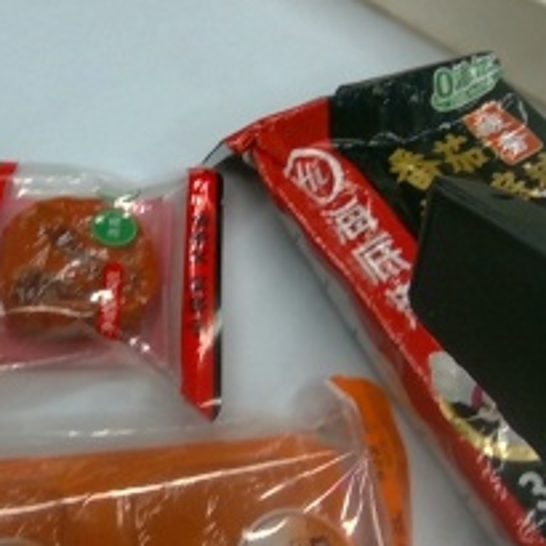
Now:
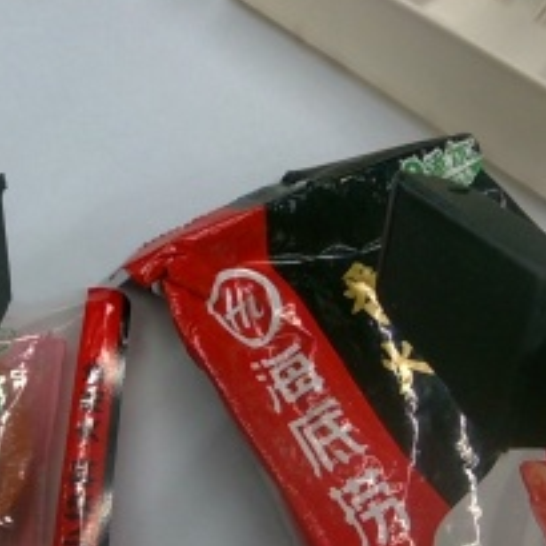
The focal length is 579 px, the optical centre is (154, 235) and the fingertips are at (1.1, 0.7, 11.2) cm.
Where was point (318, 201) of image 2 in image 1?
[367, 101]
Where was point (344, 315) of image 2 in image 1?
[391, 183]
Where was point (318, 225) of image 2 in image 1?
[368, 118]
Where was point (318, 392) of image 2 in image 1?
[373, 230]
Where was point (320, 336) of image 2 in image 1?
[374, 193]
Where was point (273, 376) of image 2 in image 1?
[337, 222]
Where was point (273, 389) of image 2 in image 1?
[339, 230]
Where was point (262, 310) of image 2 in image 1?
[326, 178]
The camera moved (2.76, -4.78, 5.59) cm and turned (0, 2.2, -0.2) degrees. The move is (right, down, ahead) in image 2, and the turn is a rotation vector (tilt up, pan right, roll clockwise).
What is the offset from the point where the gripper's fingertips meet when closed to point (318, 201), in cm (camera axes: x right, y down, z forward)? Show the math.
Same point in image 1: (367, 101)
Lens distortion: small
Without the rotation = (367, 101) rotated by (0, -2.2, 0.2) degrees = (343, 103)
Disparity in y = 103 - 201 = -98 px
Pixels from centre = 103 - 235 = -132 px
Depth = (focal length × move down - pixels from centre × move ahead) / disparity = (579 × (-4.78) - (-132) × 5.59) / (-98) = (-2767.62 - (-737.88)) / (-98) = -2029.74 / (-98) = 20.7 cm
Right of the camera = (x - centre x) × depth / focal length = (318 - 154) × 20.7 / 579 = 5.9 cm
Down from the camera = (y - centre y) × depth / focal length = (201 - 235) × 20.7 / 579 = -1.2 cm
From the fingertips = (right, down, depth) - fingertips = (5.9, -1.2, 20.7) - (1.1, 0.7, 11.2) = (4.8, -1.9, 9.5) cm
Would the fingertips close on that exact spot? no
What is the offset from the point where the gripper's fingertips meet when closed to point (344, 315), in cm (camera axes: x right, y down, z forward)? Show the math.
Same point in image 1: (391, 183)
Lens distortion: small
Without the rotation = (391, 183) rotated by (0, -2.2, 0.2) degrees = (366, 185)
Disparity in y = 185 - 315 = -130 px
Pixels from centre = 185 - 235 = -50 px
Depth = (focal length × move down - pixels from centre × move ahead) / disparity = (579 × (-4.78) - (-50) × 5.59) / (-130) = (-2767.62 - (-279.5)) / (-130) = -2488.12 / (-130) = 19.1 cm
Right of the camera = (x - centre x) × depth / focal length = (344 - 154) × 19.1 / 579 = 6.3 cm
Down from the camera = (y - centre y) × depth / focal length = (315 - 235) × 19.1 / 579 = 2.6 cm
From the fingertips = (right, down, depth) - fingertips = (6.3, 2.6, 19.1) - (1.1, 0.7, 11.2) = (5.2, 1.9, 7.9) cm
Would the fingertips close on that exact spot? no
